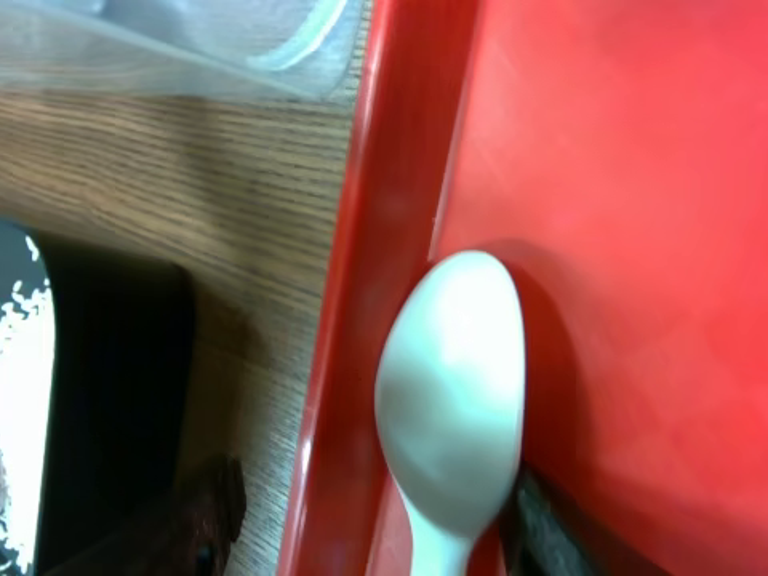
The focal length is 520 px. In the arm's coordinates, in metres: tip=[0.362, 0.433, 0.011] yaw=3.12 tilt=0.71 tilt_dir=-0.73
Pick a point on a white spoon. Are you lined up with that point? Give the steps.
White spoon: at (452, 368)
Where the gripper would land if lowered vertically: (386, 465)
Error right in the picture ≈ 0.014 m
Error up in the picture ≈ 0.020 m
Picture right, in the arm's axes = (cos(yaw), sin(yaw)) = (cos(3.12), sin(3.12)) = (-1.000, 0.022)
Picture up, in the arm's axes = (-sin(yaw), cos(yaw)) = (-0.022, -1.000)
Move = error right × picture right + error up × picture up = 0.014 × (-1.000, 0.022) + 0.020 × (-0.022, -1.000) = (-0.014, -0.020) m
Target = tip + move = (0.362, 0.433) + (-0.014, -0.020) = (0.348, 0.413) m
Length of the move = √((-0.014)² + (-0.020)²) = 0.024 m
Lined up (within 0.02 m)? 0.024 ≥ 0.02, so no
